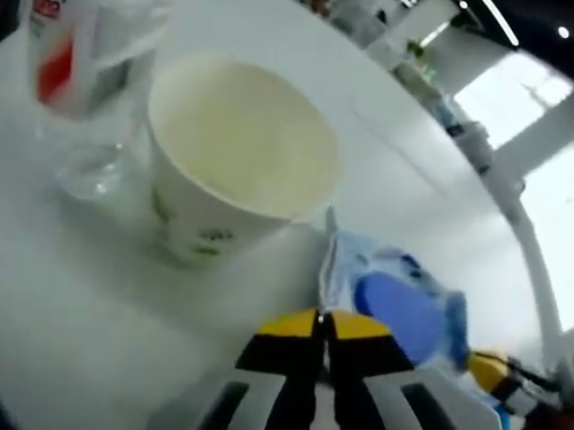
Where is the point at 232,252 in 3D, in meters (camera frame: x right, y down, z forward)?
(-0.022, 0.015, 0.096)

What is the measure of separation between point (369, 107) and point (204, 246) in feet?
1.310

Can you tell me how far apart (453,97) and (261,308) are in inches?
189.16

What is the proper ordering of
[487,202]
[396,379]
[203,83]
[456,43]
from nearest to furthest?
[396,379] → [203,83] → [487,202] → [456,43]

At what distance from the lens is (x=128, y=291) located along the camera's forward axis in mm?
95

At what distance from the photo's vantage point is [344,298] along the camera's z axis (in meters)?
0.151

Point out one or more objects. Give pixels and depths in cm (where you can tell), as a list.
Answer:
- pouch [396,305]: 16.2 cm
- paper cup [236,158]
- clear plastic bottle [85,48]

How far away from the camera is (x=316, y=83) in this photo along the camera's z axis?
0.312 meters

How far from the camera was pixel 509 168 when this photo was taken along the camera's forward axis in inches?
42.63

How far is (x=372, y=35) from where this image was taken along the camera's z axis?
155.6 centimetres

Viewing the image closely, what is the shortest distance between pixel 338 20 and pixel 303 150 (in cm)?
213.7

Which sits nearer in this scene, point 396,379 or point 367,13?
point 396,379

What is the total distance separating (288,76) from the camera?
0.274 m

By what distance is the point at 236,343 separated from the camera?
11.2 centimetres

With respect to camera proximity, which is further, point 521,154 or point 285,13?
point 521,154

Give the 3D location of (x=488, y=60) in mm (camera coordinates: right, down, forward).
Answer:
(3512, -2831, 2587)

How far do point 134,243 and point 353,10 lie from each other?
2200mm

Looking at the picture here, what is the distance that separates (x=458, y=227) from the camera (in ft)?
1.216
